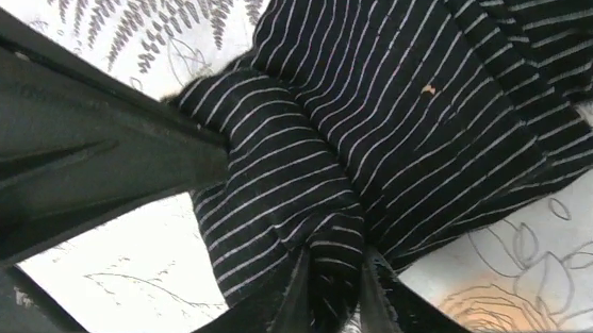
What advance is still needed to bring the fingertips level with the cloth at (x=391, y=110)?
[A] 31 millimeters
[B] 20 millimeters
A
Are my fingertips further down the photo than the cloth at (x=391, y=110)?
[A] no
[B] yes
B
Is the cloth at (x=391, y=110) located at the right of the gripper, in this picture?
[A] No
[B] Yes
B
